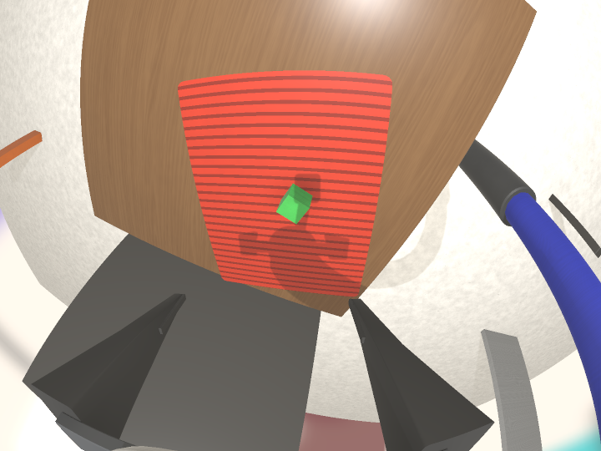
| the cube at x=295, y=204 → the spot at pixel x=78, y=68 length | 161.6 cm |
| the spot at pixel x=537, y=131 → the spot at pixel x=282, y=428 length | 151.1 cm |
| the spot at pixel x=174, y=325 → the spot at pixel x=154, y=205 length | 38.0 cm |
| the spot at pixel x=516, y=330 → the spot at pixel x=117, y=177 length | 284.5 cm |
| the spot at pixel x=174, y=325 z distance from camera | 67.6 cm |
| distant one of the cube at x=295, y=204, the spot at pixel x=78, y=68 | the spot at pixel x=78, y=68 |
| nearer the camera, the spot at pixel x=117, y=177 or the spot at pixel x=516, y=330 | the spot at pixel x=117, y=177 |
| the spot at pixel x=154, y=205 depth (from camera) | 52.7 cm |
